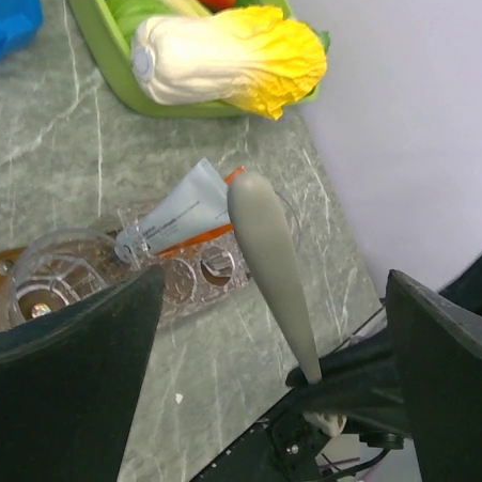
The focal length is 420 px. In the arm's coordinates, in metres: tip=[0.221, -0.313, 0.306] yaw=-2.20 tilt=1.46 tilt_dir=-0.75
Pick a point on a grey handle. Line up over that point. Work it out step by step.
Grey handle: pixel (254, 208)
Where the gripper would land: (6, 375)
Error right in the picture: about -0.038 m (as if seen from straight overhead; perspective puts the point's pixel right of the landing spot)
Error up in the picture: about -0.003 m
Picture right, in the arm's axes = (cos(yaw), sin(yaw)) = (cos(-2.20), sin(-2.20)) = (-0.589, -0.808)
Picture up, in the arm's axes = (-sin(yaw), cos(yaw)) = (0.808, -0.589)
Move = error right * picture right + error up * picture up = -0.038 * (-0.589, -0.808) + (-0.003) * (0.808, -0.589) = (0.020, 0.032) m
Goal = tip + move = (0.221, -0.313) + (0.020, 0.032) = (0.241, -0.281) m
Distance to move = sqrt(0.020^2 + 0.032^2) = 0.038 m
Lined up before moving (within 0.02 m)? 0.038 >= 0.02, so no
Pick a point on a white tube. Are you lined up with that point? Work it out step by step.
White tube: pixel (192, 210)
Where the gripper would land: (6, 375)
Error right in the picture: about 0.045 m
Error up in the picture: about 0.105 m
Picture right, in the arm's axes = (cos(yaw), sin(yaw)) = (cos(-2.20), sin(-2.20)) = (-0.589, -0.808)
Picture up, in the arm's axes = (-sin(yaw), cos(yaw)) = (0.808, -0.589)
Move = error right * picture right + error up * picture up = 0.045 * (-0.589, -0.808) + 0.105 * (0.808, -0.589) = (0.058, -0.098) m
Goal = tip + move = (0.221, -0.313) + (0.058, -0.098) = (0.279, -0.411) m
Distance to move = sqrt(0.058^2 + (-0.098)^2) = 0.114 m
Lined up (within 0.02 m)? 0.114 >= 0.02, so no
